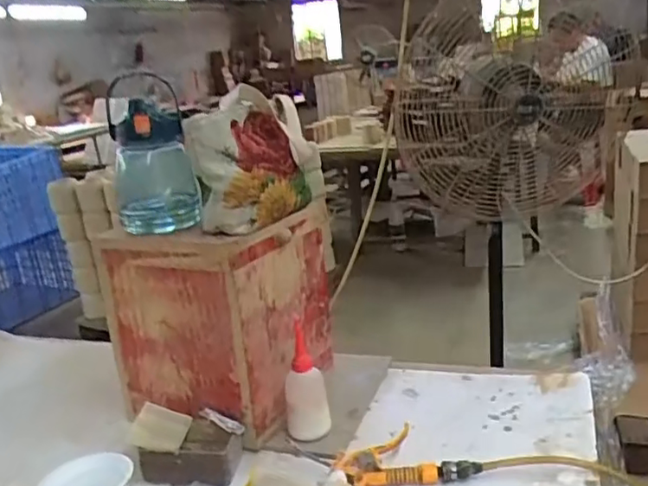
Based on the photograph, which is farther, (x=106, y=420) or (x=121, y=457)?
(x=106, y=420)

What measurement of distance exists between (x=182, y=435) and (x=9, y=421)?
38.5cm

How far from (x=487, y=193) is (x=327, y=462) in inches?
34.82

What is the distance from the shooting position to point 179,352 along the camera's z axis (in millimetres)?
875

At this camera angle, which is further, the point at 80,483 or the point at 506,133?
the point at 506,133

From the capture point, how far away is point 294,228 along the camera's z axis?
0.912 meters

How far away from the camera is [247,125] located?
830 mm

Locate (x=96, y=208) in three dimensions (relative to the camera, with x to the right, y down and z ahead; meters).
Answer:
(-0.986, -0.148, 2.622)

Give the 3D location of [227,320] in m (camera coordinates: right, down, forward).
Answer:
(-0.130, 0.104, 0.810)

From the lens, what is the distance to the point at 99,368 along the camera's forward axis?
1.137 m

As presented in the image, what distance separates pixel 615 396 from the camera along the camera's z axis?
180.3cm

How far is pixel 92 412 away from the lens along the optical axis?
1011 mm

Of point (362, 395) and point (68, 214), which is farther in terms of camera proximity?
point (68, 214)

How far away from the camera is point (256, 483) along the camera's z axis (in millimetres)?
744

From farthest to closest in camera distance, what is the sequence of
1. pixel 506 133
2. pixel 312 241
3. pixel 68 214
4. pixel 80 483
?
pixel 68 214, pixel 506 133, pixel 312 241, pixel 80 483

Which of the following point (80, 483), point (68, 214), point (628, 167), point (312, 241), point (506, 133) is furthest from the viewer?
point (68, 214)

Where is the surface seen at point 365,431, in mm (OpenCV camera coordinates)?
(60, 273, 880)

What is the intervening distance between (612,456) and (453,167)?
101.8 cm

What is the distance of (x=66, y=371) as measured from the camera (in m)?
1.150

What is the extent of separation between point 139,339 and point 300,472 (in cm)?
31.0

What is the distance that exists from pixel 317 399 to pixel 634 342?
4.868ft

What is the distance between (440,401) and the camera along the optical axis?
3.099 ft

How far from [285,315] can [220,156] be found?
0.278m
